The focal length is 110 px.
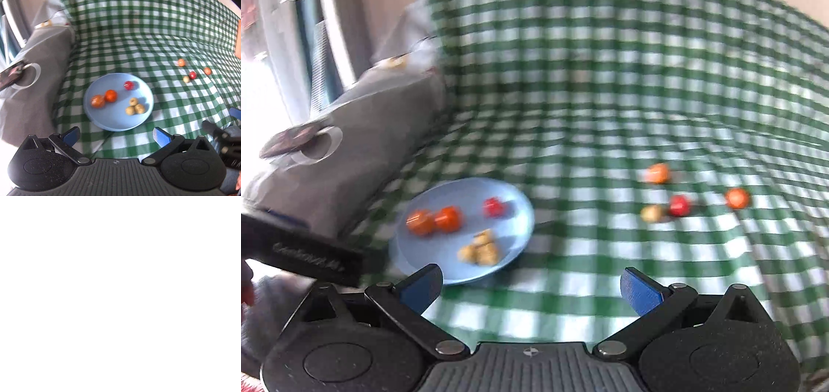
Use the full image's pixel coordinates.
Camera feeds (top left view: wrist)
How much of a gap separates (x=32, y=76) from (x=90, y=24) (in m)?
0.463

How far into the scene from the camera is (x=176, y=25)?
520 mm

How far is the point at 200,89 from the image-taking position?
361mm

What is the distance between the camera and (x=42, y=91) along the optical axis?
0.240 m

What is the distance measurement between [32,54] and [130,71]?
0.353 m

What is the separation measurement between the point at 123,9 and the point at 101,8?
11.9 centimetres

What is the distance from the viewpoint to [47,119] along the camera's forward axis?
0.239 metres

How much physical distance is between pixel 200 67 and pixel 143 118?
0.426 m

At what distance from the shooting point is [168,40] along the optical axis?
532 millimetres

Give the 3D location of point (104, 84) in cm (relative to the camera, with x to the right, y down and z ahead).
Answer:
(-4.1, -5.3, 36.2)

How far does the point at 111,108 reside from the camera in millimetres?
325

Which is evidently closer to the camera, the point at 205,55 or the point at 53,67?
the point at 53,67

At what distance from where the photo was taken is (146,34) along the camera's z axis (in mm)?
560

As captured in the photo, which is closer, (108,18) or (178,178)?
(178,178)

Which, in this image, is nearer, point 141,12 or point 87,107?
point 87,107

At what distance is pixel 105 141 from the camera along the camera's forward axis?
277 mm

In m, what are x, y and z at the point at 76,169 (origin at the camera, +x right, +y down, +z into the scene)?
(-0.023, 0.039, 0.052)
